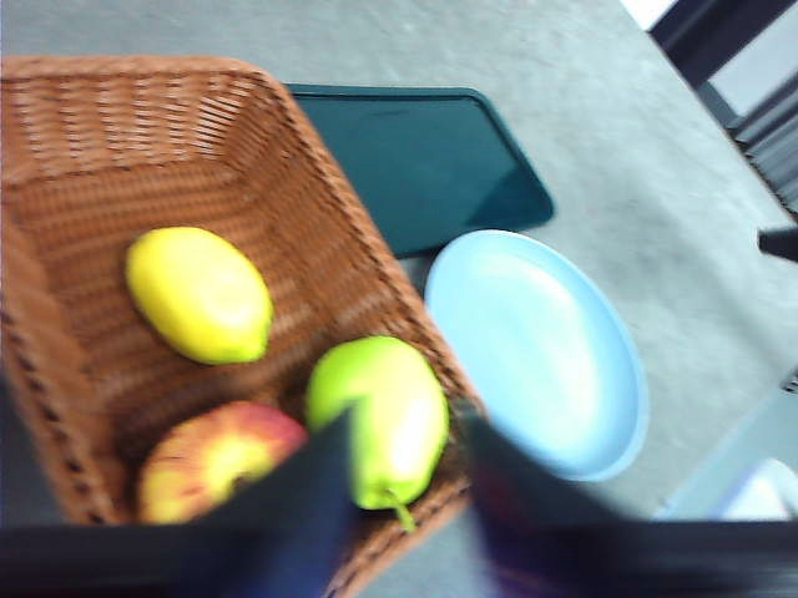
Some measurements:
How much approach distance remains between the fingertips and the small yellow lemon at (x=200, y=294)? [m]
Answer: approx. 0.134 metres
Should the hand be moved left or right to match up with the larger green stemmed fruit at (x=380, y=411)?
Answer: left
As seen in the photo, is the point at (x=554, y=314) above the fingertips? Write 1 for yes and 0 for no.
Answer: 1
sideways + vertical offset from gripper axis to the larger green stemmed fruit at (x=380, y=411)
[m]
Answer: 0.013 metres left, 0.067 metres down
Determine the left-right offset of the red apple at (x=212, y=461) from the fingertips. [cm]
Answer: 7.4 centimetres left
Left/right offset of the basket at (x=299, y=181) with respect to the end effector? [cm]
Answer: 6.8 centimetres left
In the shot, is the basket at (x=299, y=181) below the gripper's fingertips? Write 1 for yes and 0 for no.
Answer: 0
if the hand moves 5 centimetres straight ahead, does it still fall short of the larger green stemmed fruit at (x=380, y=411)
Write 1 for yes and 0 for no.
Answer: 1
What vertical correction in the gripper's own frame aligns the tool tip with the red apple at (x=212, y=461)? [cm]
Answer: 6.1 centimetres down
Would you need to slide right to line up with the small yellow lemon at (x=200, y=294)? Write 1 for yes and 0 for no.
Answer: 0
